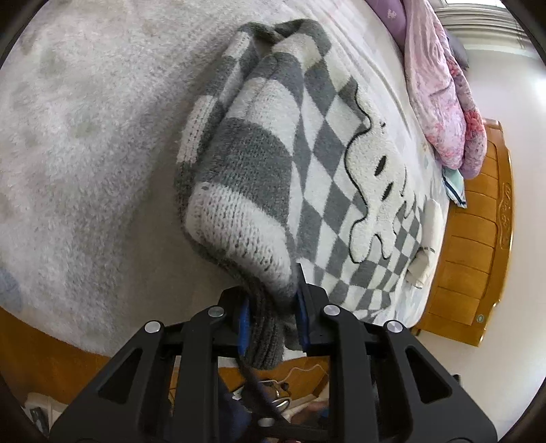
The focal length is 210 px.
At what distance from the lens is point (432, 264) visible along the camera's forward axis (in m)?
0.595

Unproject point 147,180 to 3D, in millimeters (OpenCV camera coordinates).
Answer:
(-93, -29, 135)

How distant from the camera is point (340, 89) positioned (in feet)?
0.667

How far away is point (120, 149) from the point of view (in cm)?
11.8

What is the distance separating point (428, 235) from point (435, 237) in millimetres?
33

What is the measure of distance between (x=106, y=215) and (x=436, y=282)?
1513 millimetres

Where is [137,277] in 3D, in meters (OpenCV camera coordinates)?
(-0.107, 0.047, 0.137)

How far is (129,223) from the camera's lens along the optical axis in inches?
5.13

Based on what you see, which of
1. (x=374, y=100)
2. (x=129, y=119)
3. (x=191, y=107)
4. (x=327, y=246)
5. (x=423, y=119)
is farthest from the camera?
(x=423, y=119)

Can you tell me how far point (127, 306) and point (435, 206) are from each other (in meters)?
0.880

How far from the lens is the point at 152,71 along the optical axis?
0.116 m

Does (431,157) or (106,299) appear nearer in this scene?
(106,299)

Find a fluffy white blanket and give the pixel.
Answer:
(85, 136)

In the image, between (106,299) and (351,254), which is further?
(351,254)

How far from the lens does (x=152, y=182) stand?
138 millimetres

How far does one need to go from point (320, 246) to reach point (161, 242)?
0.176m

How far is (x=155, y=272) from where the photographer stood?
0.479 ft

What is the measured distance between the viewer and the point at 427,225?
24.17 inches
